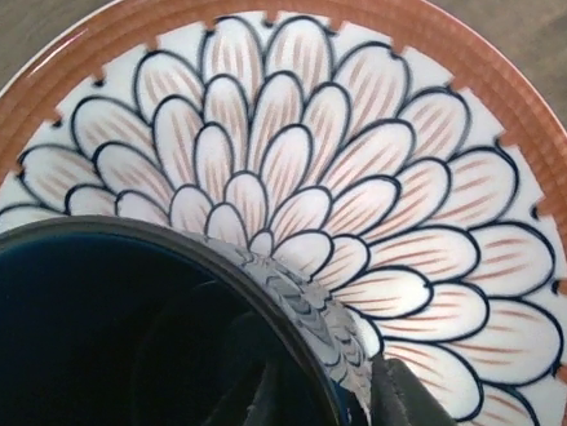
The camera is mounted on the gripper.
viewer distance to the round orange-rimmed patterned plate located at x=422, y=187 (meters)	0.154
the spot at x=398, y=353 depth value (meters)	0.151
front-most of the dark blue mug located at x=61, y=369, the spot at x=354, y=305	dark blue mug located at x=61, y=369
lens-to-spot at x=419, y=323 distance (meters)	0.151
measured distance the round orange-rimmed patterned plate located at x=422, y=187 to the spot at x=354, y=305 (meters)	0.042
the spot at x=85, y=402 camera range (meters)	0.127
